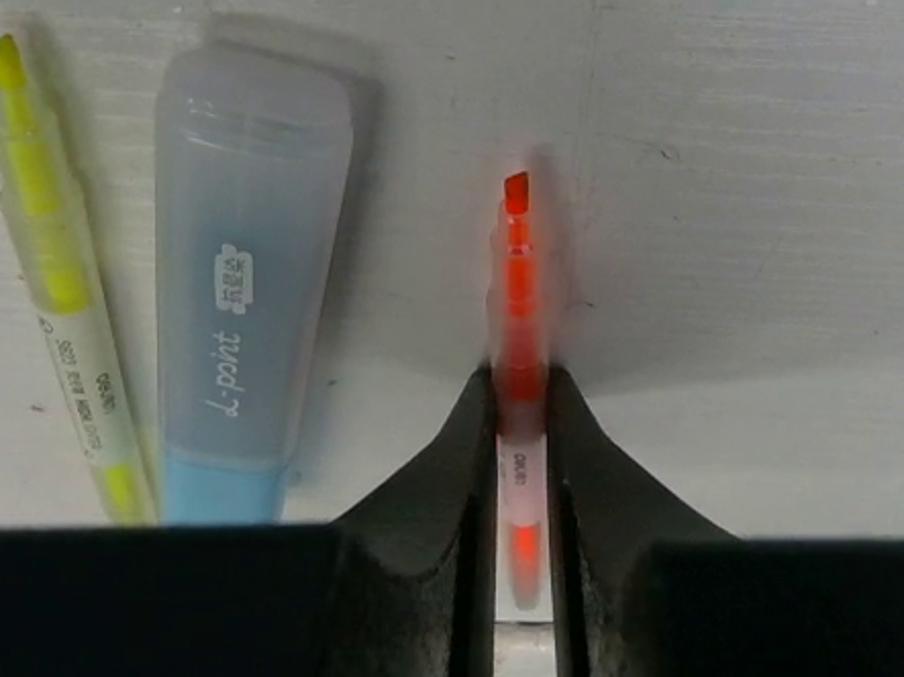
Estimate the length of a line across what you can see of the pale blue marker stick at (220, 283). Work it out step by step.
True span ≈ 2.4 cm
Edges: (156, 283), (325, 283)
Span in pixels = 325 - 156 = 169 px
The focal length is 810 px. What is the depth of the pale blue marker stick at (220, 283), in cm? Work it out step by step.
Distance = focal length × true span / span in pixels = 810 × 2.4 / 169 = 11.5 cm
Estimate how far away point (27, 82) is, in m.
0.10
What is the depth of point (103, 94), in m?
0.10
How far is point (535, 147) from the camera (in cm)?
10.9
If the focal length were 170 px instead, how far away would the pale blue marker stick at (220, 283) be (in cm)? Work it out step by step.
Distance = focal length × true span / span in pixels = 170 × 2.4 / 169 = 2.4 cm
